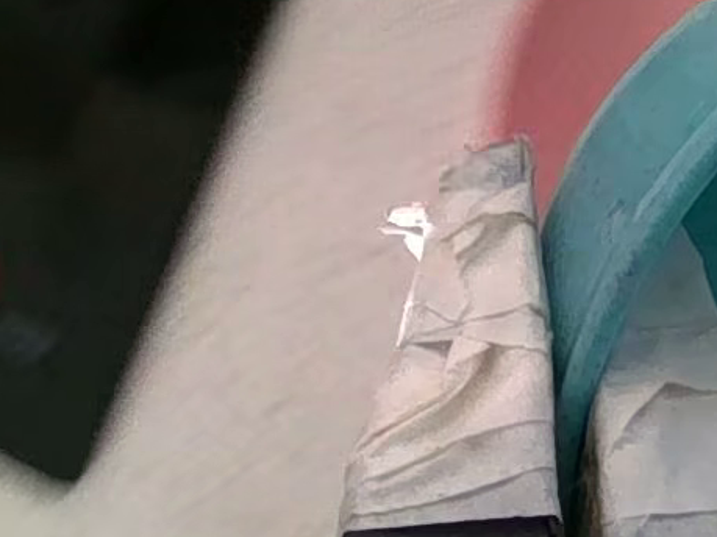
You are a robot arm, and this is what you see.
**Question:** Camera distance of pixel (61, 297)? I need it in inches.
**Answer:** around 14 inches

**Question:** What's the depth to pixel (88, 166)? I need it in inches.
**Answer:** around 14 inches

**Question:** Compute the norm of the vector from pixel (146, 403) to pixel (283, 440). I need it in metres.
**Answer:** around 0.05 metres

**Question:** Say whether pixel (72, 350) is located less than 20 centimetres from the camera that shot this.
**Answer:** no

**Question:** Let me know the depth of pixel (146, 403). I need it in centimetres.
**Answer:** around 35 centimetres

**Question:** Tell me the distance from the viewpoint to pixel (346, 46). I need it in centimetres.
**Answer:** around 34 centimetres

